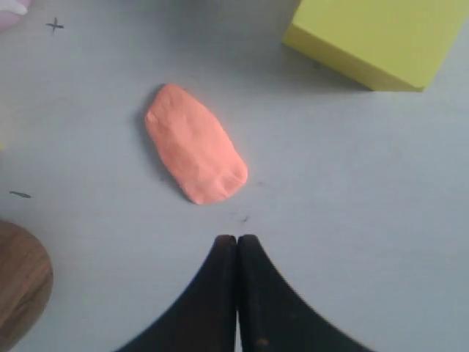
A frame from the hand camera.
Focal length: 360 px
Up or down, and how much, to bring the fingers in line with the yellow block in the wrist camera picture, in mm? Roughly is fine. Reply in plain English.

Jog 66 millimeters up.

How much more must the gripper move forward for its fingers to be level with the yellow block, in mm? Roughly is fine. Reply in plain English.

Still 55 millimeters.

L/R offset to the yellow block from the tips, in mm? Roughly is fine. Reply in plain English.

63 millimeters to the right to line up with the yellow block.

